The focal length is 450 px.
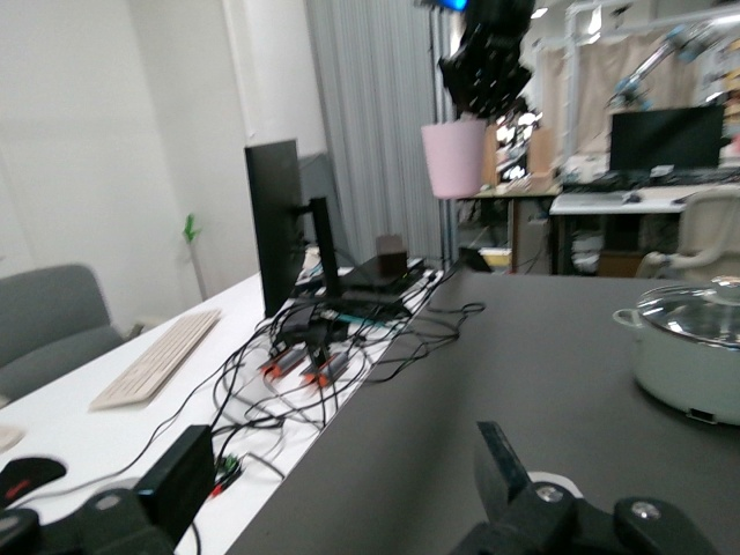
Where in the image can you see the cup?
(454, 160)

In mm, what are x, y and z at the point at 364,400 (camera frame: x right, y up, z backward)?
(-17, -216, -818)

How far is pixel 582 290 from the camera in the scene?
3.926ft

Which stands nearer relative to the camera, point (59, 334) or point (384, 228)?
point (59, 334)

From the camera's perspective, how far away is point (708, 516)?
0.523 meters

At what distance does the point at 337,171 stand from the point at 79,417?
214.8 centimetres

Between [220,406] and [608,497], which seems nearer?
[608,497]

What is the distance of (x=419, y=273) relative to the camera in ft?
4.528

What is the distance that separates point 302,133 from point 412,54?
0.727m

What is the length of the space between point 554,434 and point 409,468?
0.756 ft

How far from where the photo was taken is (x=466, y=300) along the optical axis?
3.994 feet

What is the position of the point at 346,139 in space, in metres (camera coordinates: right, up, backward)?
(-0.164, 0.851, -2.663)

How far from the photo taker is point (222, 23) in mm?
2141

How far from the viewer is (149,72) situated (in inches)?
95.17

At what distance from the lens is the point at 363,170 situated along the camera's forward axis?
2679 mm

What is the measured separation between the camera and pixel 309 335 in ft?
3.365

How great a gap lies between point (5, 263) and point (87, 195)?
479 mm

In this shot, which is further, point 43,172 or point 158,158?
point 158,158
